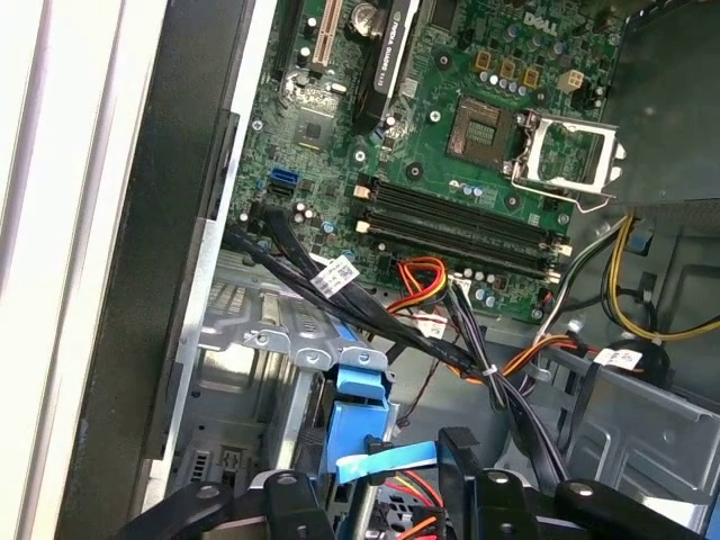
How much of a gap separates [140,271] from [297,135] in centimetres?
17.7

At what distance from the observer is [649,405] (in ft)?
0.749

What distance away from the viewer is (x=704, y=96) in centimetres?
25.2

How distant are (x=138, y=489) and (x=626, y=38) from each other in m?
0.399

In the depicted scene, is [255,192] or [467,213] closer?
[255,192]

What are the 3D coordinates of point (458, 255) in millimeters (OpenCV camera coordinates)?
(67, -13, 296)

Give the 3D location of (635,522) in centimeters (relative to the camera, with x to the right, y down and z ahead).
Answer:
(5.9, 5.2, 9.4)

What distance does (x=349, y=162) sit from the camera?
28.7 cm

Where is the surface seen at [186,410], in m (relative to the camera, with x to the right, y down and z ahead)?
(-0.114, 0.090, 0.297)

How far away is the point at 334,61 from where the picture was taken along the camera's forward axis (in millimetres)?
277

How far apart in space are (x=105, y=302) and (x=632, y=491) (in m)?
0.259

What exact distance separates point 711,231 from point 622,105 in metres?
0.109

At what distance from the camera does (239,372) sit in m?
0.302

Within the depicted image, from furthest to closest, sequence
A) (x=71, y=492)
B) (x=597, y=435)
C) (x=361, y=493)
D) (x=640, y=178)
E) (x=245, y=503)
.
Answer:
(x=640, y=178) > (x=597, y=435) > (x=361, y=493) > (x=71, y=492) > (x=245, y=503)

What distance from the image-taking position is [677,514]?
0.190 m

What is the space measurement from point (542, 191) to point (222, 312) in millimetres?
228

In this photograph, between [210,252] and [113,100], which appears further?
[113,100]

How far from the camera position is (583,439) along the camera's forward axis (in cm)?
26.5

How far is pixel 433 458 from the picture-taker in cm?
15.0

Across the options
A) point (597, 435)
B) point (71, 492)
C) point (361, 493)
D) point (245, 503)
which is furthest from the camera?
point (597, 435)

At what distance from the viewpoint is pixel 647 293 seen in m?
0.353

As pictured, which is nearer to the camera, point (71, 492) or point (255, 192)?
point (71, 492)
